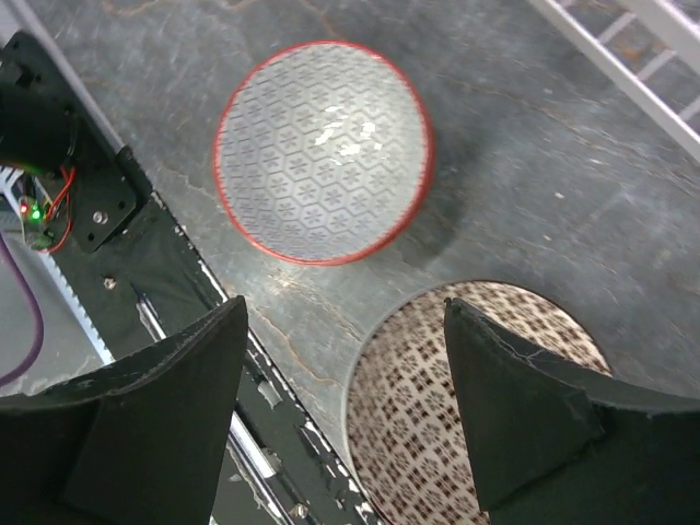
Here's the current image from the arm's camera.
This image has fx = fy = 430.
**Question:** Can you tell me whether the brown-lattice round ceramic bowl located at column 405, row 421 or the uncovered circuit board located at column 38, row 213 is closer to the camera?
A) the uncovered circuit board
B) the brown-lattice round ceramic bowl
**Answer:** B)

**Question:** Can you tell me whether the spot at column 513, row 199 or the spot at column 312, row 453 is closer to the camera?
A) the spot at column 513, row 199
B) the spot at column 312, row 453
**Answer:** A)

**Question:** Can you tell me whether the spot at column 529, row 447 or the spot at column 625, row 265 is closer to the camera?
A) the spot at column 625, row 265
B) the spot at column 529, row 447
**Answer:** B)

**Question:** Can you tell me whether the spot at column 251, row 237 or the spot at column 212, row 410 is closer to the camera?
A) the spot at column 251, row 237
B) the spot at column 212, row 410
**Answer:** B)

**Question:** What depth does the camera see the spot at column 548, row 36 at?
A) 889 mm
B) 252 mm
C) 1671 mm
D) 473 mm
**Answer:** B)

